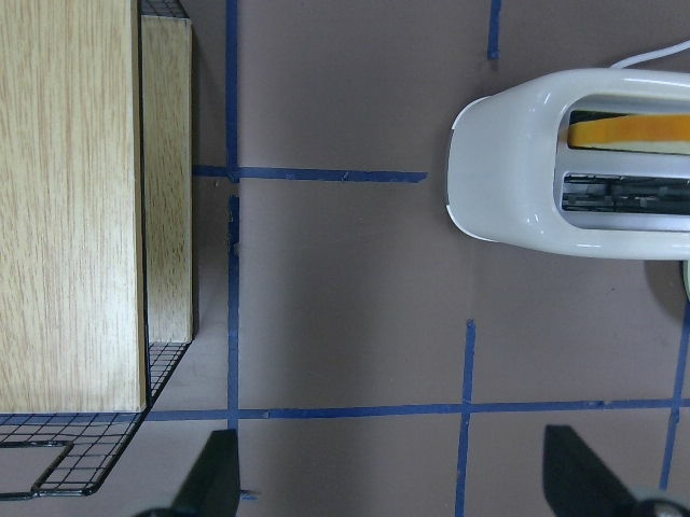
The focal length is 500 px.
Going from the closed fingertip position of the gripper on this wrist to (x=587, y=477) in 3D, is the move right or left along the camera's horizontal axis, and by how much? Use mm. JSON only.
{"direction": "right", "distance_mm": 45}

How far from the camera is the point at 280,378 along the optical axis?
1.626 ft

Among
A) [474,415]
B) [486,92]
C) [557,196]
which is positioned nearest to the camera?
[557,196]

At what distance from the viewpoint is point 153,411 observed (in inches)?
19.12

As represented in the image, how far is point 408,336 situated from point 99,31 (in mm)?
367

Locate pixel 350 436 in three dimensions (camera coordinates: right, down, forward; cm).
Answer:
(0.1, 18.5, 51.4)

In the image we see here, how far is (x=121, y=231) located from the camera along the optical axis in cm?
28.9

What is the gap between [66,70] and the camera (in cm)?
27.6

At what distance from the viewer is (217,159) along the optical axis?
457 millimetres

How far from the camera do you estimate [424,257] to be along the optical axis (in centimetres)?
49.6

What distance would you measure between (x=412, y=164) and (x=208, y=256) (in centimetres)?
21.3

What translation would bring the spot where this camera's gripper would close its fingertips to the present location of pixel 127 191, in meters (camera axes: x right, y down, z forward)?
(-0.140, -0.097, 0.126)

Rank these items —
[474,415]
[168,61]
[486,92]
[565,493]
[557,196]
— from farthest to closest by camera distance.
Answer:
1. [474,415]
2. [486,92]
3. [168,61]
4. [557,196]
5. [565,493]

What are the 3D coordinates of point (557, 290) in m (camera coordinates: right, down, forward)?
(0.216, 0.034, 0.518)

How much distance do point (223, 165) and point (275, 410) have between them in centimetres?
24.6

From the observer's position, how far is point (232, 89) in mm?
450

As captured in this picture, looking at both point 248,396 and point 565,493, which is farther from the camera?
point 248,396

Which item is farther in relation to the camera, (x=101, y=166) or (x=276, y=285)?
(x=276, y=285)

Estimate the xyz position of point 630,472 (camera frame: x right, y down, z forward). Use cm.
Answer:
(31.7, 24.3, 56.1)

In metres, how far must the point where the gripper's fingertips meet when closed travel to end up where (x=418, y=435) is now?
0.39

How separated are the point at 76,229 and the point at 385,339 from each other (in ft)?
1.01

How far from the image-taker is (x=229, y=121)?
0.45 meters

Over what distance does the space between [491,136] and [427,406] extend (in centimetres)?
28.5

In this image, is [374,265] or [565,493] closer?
[565,493]

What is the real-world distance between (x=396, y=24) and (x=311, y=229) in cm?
20.6

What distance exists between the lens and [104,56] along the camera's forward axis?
0.28m

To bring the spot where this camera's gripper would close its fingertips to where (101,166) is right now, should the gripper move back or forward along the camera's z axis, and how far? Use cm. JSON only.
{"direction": "forward", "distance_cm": 12.3}
